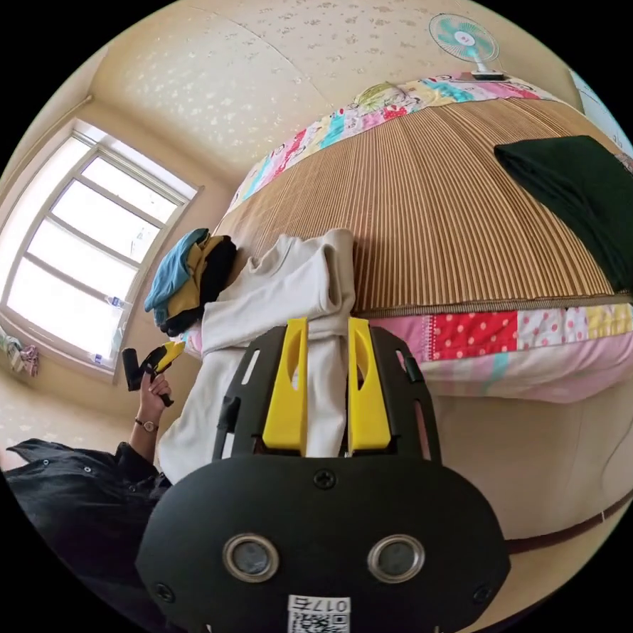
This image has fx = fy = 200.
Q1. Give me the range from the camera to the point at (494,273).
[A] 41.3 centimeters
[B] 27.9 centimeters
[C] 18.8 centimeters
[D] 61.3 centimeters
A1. [C]

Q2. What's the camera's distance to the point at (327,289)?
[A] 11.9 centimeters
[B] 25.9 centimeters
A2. [B]

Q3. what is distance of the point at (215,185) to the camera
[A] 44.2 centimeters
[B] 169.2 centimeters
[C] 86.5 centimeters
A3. [B]

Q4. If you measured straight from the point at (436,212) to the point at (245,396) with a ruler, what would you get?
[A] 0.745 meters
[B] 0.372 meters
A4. [B]

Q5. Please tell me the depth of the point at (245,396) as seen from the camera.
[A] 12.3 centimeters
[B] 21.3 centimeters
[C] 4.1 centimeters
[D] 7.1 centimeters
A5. [D]

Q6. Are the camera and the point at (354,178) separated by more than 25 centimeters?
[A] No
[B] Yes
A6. [B]

